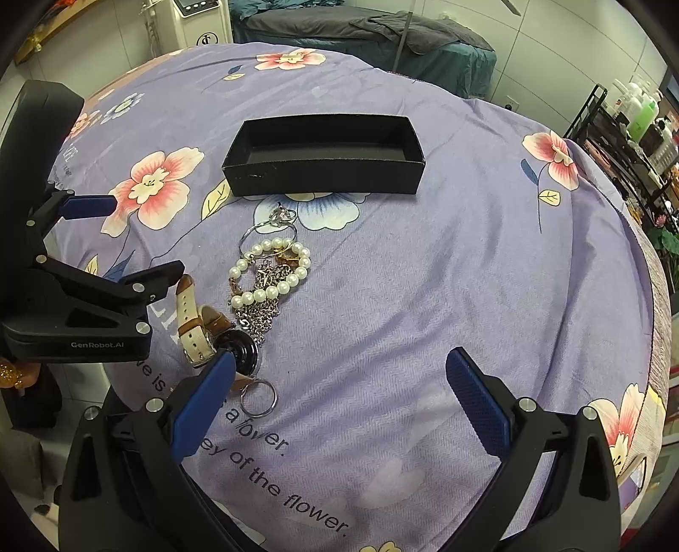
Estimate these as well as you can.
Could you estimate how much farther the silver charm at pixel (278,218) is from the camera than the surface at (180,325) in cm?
Estimated 10.6 cm.
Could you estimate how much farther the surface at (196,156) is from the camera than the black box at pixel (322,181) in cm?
Estimated 3.9 cm.
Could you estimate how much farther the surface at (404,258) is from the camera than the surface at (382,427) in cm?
Estimated 6.6 cm.
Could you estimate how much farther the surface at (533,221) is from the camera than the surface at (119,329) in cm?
Estimated 15.2 cm.
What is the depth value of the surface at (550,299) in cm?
Close to 18.7 cm.
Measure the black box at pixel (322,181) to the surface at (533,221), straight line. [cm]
roughly 24.1 cm
